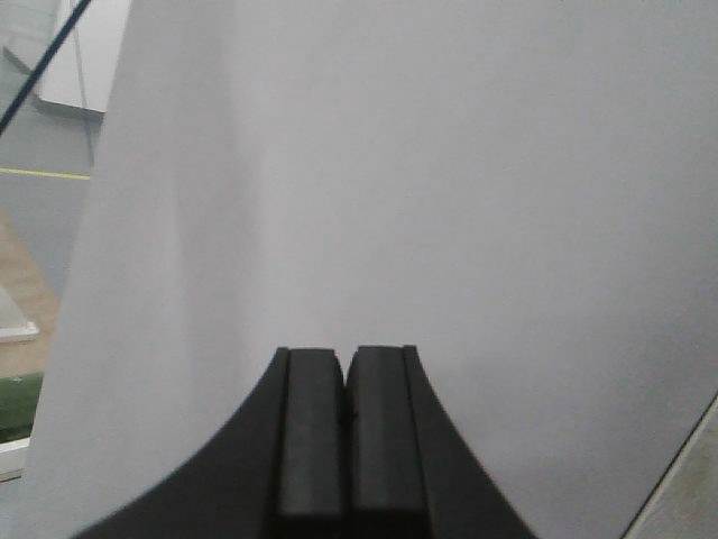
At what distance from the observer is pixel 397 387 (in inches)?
3.73

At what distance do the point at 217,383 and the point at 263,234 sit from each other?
5.32 inches

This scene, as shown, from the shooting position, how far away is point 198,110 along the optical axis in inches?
18.28

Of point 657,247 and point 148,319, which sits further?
point 148,319

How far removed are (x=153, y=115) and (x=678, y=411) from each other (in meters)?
0.465

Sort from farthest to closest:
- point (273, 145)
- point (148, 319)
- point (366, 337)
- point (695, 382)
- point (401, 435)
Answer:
point (148, 319)
point (273, 145)
point (366, 337)
point (695, 382)
point (401, 435)

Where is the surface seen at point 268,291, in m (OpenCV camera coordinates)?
(-0.055, 0.033, 0.400)

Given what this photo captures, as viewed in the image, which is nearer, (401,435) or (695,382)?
(401,435)

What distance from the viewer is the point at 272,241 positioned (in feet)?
1.309

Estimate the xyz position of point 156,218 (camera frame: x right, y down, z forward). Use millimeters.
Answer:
(-170, -24, 502)

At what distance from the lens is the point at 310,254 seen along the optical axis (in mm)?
368

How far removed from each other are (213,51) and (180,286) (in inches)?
7.80

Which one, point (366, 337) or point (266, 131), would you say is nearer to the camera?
point (366, 337)

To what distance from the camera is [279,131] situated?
0.397m

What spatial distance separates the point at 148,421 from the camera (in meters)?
0.519

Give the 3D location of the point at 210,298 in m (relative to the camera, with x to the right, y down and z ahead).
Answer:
(-0.110, 0.043, 0.451)

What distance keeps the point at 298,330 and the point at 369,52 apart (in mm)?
184

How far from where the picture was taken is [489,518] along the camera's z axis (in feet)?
0.215

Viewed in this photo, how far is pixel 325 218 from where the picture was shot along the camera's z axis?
36.0 cm

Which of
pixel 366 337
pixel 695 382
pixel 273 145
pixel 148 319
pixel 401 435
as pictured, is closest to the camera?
pixel 401 435

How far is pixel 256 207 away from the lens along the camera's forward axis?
0.414 meters

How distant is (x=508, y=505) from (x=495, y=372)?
0.194m

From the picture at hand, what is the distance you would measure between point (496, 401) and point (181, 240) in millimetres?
316
